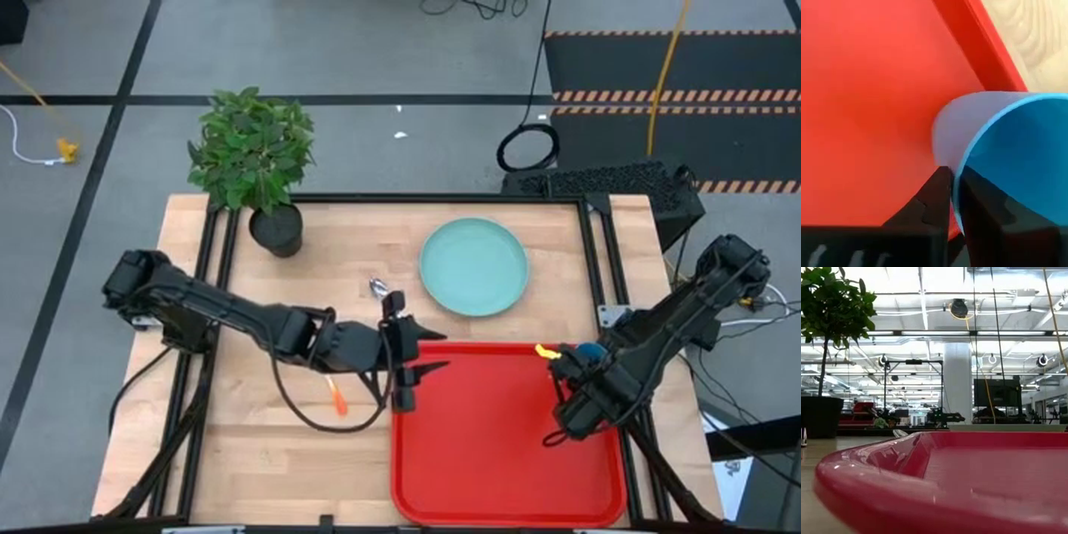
What's the length of the vector from the cup located at (1033, 166) to the surface at (846, 122) (cm)? Number only.
Answer:
13.0
checking depth order, the surface at (846, 122) or the surface at (1035, 115) nearer the camera?
Answer:
surface at (1035, 115)
What's the camera depth reading for the cup located at (1033, 166) (cm)? Number only.
Answer:
15.0
the depth at the surface at (899, 157) (cm)? Number only.
Answer:
19.3
Say which is more distant from the camera: the surface at (803, 21) or the surface at (1029, 81).
Answer:
surface at (1029, 81)
Could you estimate how far the surface at (934, 15) is from the camera (cm)? Number only.
Answer:
17.3
